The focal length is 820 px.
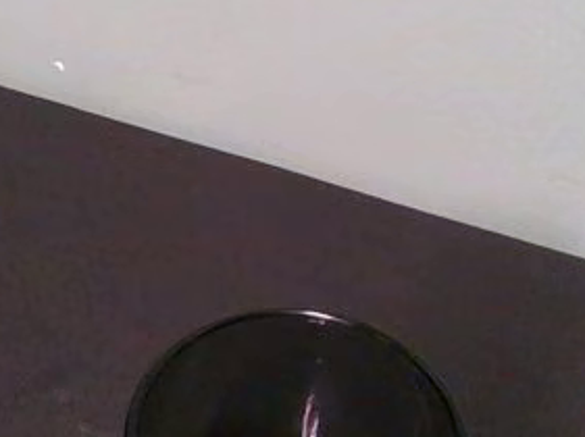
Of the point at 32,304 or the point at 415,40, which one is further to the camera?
the point at 415,40

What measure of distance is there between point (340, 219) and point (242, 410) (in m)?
0.141

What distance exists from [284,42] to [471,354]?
0.140 meters

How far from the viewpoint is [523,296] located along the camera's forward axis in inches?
11.79

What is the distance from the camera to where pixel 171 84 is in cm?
35.7

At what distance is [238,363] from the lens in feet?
0.629

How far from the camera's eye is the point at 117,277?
28.9 cm

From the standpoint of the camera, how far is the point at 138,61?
35.7 cm

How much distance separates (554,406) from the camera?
25.9 centimetres

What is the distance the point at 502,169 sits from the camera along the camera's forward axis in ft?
1.049

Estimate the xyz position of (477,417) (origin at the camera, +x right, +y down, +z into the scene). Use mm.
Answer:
(56, 61, 253)

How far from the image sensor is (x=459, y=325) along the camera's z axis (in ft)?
0.933

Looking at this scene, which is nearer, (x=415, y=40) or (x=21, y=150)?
(x=415, y=40)

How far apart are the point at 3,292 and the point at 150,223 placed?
0.063 metres

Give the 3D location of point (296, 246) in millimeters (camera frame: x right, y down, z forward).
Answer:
(1, 11, 312)

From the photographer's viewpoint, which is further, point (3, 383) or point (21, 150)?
point (21, 150)

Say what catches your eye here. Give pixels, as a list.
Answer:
- glass (294, 425)

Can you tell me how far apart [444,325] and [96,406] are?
0.392 ft
